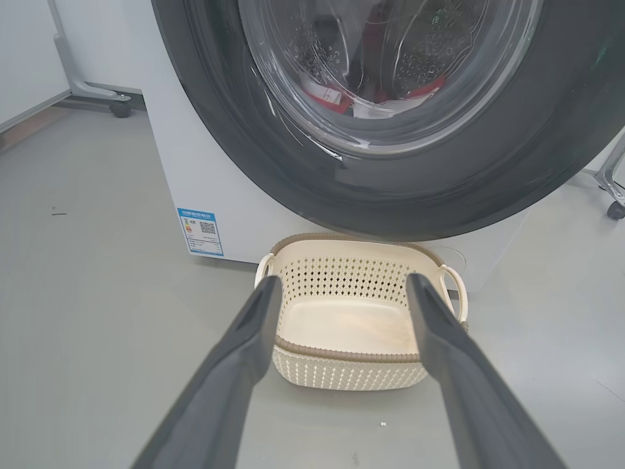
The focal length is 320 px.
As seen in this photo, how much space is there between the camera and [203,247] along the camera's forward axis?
491mm

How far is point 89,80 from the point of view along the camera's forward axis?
766 millimetres

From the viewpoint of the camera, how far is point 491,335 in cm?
46.5

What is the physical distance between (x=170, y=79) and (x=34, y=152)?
0.561 m

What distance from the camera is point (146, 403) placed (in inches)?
15.68

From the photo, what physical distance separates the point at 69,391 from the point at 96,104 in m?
0.704

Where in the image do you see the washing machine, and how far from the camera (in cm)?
(215, 182), 39.9 cm

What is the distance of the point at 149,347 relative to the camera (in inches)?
17.46

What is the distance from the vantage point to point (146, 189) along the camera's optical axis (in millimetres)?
636

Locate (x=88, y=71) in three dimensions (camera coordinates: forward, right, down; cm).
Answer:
(75.0, -52.4, -38.2)

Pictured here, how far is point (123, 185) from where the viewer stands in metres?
0.634

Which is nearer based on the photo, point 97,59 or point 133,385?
point 133,385

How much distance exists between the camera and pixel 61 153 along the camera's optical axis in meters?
0.679

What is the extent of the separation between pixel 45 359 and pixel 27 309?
0.289ft

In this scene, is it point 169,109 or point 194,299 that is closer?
point 169,109

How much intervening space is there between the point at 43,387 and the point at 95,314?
10.2 cm

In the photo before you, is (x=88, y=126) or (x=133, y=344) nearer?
(x=133, y=344)

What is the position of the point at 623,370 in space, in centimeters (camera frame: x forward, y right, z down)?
(43.7, 47.5, 21.1)
